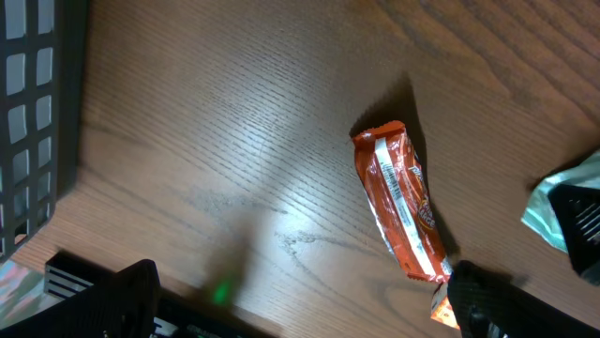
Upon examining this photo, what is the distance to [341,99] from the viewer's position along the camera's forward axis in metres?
0.245

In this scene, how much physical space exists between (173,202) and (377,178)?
0.689 ft

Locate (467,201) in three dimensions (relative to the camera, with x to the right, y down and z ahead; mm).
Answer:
(148, 28, 271)

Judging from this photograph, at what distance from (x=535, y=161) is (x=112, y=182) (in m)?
0.397

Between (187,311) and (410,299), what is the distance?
10.83 inches

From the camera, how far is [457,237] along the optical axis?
29.0 centimetres

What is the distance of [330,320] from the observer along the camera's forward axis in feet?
1.214

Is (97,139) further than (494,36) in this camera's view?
Yes

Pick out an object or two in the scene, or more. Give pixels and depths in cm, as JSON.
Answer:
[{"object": "orange bar", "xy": [403, 201], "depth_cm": 24.6}, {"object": "basket", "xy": [65, 94], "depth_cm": 25.2}]

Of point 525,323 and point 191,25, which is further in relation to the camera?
point 191,25

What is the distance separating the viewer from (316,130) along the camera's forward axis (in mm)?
260

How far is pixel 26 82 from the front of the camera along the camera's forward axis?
0.195 m

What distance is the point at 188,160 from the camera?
0.955ft

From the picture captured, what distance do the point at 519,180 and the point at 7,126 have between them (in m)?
0.380

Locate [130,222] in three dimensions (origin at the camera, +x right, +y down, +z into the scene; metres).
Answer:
(-0.193, 0.059, 0.339)

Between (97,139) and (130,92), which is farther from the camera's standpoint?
(97,139)

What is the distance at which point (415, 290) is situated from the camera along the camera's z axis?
32.8cm

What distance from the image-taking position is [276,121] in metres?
0.261
